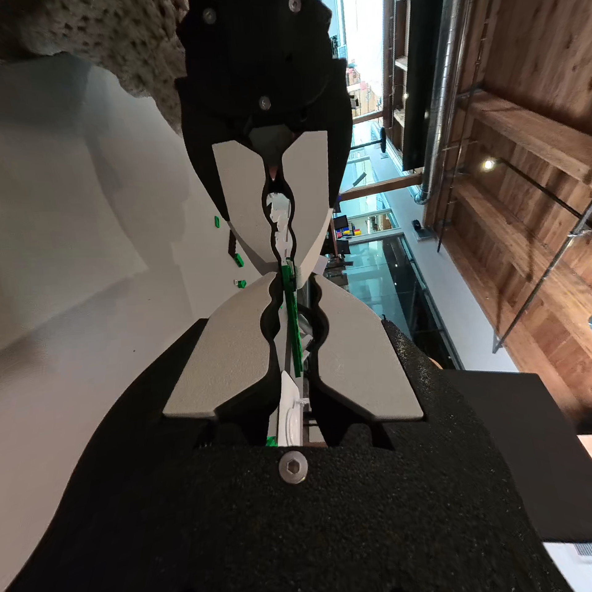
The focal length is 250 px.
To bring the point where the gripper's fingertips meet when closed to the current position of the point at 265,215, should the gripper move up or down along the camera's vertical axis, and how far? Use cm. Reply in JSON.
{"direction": "up", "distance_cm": 3.8}

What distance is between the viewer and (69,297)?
16.3 centimetres

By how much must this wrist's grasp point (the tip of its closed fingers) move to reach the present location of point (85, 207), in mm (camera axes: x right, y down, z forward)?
(-155, -55, 39)

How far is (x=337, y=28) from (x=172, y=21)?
281.19 inches

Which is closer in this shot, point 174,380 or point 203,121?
point 174,380

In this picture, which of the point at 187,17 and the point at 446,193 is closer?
the point at 187,17

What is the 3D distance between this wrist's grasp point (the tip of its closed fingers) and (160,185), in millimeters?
218

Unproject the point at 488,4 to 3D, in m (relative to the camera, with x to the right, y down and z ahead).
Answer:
(2.422, -3.661, 3.119)

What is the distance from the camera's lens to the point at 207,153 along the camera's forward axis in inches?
5.35

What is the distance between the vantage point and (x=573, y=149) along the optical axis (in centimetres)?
233.2

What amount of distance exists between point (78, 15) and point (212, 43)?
10.1cm

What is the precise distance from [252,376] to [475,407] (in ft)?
2.163

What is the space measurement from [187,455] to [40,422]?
6.06 inches

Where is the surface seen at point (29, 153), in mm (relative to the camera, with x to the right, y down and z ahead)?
(-164, -88, 153)

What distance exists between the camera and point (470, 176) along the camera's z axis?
4.524 m

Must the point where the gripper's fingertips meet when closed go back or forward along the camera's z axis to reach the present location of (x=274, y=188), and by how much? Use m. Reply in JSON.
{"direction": "forward", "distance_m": 0.020}

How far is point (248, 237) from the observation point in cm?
14.9

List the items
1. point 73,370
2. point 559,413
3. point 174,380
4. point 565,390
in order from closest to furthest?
1. point 174,380
2. point 73,370
3. point 559,413
4. point 565,390

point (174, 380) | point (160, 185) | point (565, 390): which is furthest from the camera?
point (565, 390)

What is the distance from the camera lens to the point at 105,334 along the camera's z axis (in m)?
0.183

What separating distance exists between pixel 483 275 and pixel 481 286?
0.283 m

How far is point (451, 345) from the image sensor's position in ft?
13.276

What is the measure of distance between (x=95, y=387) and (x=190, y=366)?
5.81 inches

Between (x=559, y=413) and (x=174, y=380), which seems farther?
(x=559, y=413)

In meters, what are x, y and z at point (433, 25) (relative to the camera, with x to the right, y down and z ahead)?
(1.933, -3.821, 3.504)

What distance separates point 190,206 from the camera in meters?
0.316

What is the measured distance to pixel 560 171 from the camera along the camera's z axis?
2.820 metres
